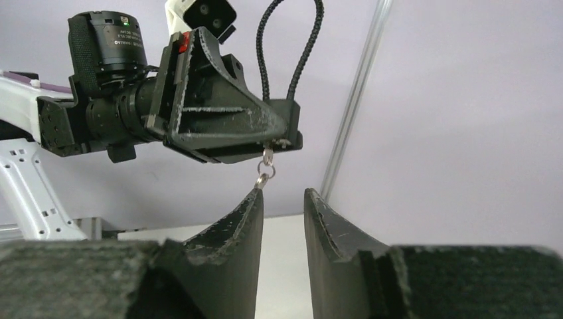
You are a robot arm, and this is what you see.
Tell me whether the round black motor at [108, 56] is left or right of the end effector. left
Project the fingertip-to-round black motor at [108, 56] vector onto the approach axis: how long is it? 0.148 metres
